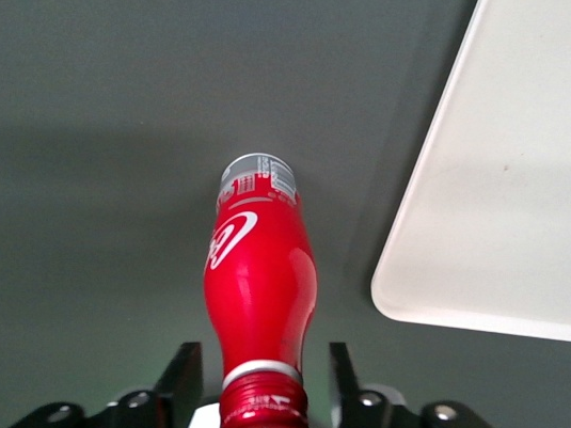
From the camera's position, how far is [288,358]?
14.1 cm

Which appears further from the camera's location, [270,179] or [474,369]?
[474,369]

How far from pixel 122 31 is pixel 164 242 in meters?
0.138

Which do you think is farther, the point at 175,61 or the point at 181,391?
the point at 175,61

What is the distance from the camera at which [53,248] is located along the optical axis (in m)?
0.287

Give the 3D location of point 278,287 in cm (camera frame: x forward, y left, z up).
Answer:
(15.8, 0.3, -2.8)

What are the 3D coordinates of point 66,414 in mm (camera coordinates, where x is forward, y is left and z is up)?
(103, 56, -52)

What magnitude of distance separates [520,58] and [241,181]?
0.190 m

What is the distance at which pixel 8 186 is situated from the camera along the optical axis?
0.868 ft

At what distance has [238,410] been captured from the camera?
0.123 meters

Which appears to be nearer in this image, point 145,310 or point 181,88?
point 181,88

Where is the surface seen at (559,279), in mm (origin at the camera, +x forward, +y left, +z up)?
(339, -229, -54)

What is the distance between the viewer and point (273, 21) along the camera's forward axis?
0.236 m

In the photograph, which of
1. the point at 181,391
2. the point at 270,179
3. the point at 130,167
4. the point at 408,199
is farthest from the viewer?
the point at 408,199

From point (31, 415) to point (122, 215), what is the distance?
194mm

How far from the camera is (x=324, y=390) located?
378mm

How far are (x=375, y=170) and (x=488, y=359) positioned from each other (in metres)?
0.231

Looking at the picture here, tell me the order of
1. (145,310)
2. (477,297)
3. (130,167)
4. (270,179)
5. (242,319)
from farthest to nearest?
(477,297)
(145,310)
(130,167)
(270,179)
(242,319)

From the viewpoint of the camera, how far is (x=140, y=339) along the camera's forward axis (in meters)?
0.332

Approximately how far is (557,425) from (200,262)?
0.429 metres

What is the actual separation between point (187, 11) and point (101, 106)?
2.99 inches

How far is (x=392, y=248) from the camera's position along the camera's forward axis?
31.1cm

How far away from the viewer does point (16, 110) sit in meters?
0.244
